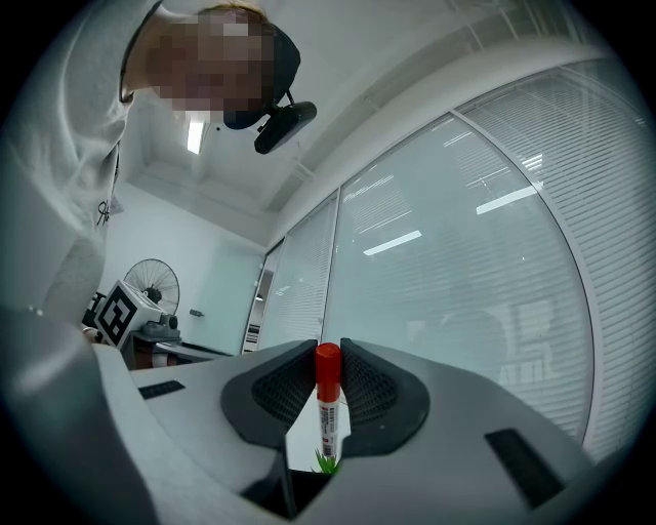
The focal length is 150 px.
### how far is it the spot at (256, 309) to the spot at (247, 261)
Use m. Round it.
around 0.8 metres

### Give the depth of the spot at (247, 261) relative to the camera. Use m. Round it.
around 2.5 metres

### Given the spot at (277, 214) and the spot at (256, 309), return the one farther from the camera.
the spot at (277, 214)

### Depth estimate for the spot at (201, 153), please. Use m. Round it.
around 1.8 metres

### How far off is the spot at (442, 281) from whoever took this picture? Use m. Round it.
around 0.5 metres

### Is the spot at (322, 237) more than 3 metres from where the picture was taken?
no

